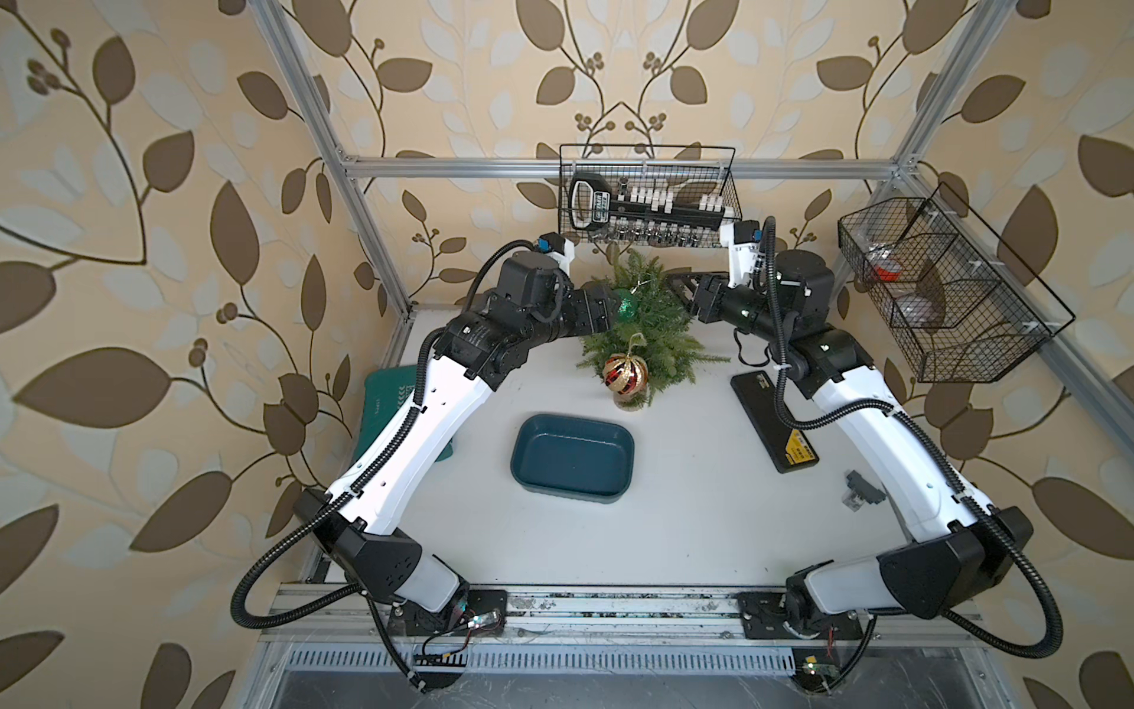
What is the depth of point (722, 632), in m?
0.743
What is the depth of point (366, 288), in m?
1.103
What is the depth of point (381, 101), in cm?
85.4
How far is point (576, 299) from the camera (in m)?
0.598
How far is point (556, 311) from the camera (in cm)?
52.6
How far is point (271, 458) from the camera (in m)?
0.757
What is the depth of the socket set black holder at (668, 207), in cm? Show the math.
Edges: (609, 207), (727, 207)
Real size ≈ 22.8 cm
Size in pixels = 727 - 609 = 118 px
Focal length ≈ 430 px
Distance = focal length * real size / size in pixels = 430 * 22.8 / 118 = 83.1 cm
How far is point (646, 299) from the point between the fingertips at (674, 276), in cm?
8.1
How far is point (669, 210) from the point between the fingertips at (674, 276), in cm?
21.2
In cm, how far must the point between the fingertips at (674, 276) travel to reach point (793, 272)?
21.2
